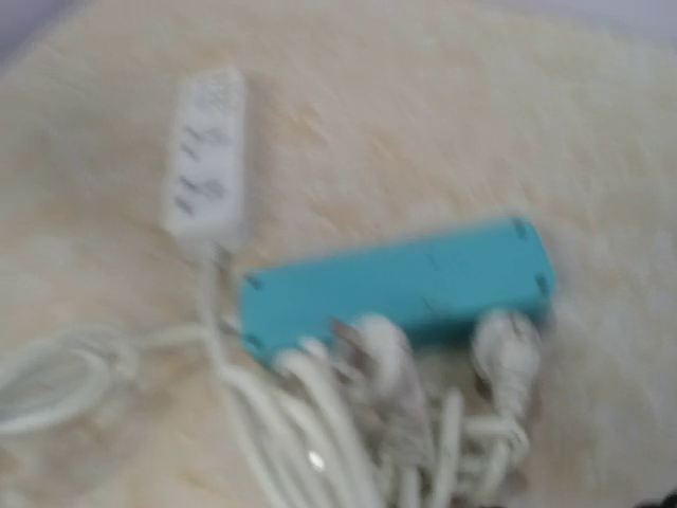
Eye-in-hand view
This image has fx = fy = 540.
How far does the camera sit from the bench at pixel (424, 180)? Not visible
Find a teal power strip. Give the pixel, then the depth in inches. (402, 280), 10.5 inches
